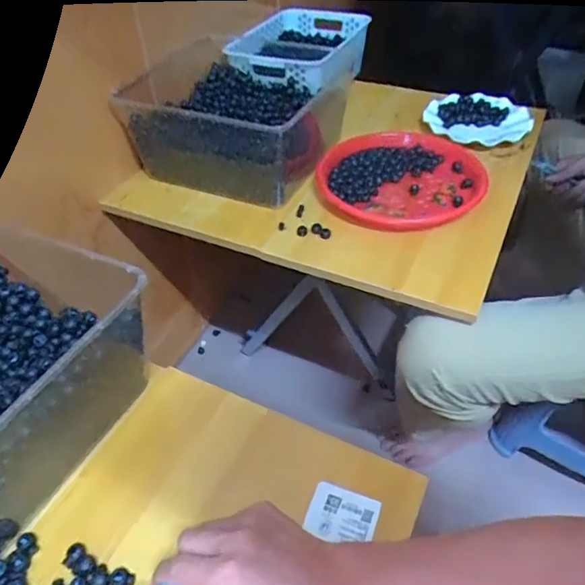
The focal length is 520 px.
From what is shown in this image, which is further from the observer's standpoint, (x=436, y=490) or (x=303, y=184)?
(x=436, y=490)

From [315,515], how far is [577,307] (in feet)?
1.50

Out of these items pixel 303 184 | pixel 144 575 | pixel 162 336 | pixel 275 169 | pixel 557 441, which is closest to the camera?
pixel 144 575

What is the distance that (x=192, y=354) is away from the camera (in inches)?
49.43

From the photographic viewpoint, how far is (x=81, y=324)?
0.55 metres

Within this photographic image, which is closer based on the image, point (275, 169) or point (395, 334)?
point (275, 169)

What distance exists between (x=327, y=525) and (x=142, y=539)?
0.517 ft

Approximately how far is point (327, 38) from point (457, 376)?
2.651 feet

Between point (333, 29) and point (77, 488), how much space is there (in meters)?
1.00

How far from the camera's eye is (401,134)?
2.739 ft

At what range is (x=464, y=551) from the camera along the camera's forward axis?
381 millimetres

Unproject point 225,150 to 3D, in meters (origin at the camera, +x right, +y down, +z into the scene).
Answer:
(-0.097, -0.205, 0.752)

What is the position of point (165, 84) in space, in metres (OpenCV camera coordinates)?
(-0.215, -0.352, 0.882)

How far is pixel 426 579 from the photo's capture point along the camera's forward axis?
0.37 m

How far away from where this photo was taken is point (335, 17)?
1.09m

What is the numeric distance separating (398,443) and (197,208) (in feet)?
1.96

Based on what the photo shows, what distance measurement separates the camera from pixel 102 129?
79.1cm

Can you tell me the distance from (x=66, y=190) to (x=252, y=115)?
346mm

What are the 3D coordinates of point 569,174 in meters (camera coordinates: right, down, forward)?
(0.486, -0.208, 0.915)

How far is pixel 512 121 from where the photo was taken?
92.6 centimetres

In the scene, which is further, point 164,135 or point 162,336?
point 162,336

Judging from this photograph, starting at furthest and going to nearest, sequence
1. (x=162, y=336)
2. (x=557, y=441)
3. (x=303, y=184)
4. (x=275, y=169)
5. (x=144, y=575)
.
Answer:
(x=162, y=336)
(x=557, y=441)
(x=303, y=184)
(x=275, y=169)
(x=144, y=575)

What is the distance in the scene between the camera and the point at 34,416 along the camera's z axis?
0.42 meters
